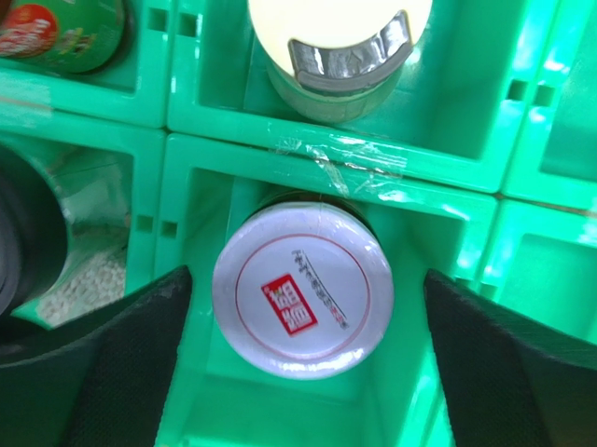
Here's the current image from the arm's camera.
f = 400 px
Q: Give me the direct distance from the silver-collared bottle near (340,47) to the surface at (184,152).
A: Estimated: 2.7 inches.
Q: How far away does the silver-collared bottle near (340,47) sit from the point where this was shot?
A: The silver-collared bottle near (340,47) sits about 4.0 inches away.
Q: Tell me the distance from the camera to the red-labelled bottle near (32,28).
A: Looks like 5.6 inches.
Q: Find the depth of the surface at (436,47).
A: I'd estimate 7.9 inches.
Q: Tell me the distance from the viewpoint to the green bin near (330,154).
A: 5.5 inches.
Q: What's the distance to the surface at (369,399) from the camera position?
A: Roughly 8.9 inches.
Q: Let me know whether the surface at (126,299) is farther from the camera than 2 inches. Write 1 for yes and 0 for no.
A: 1
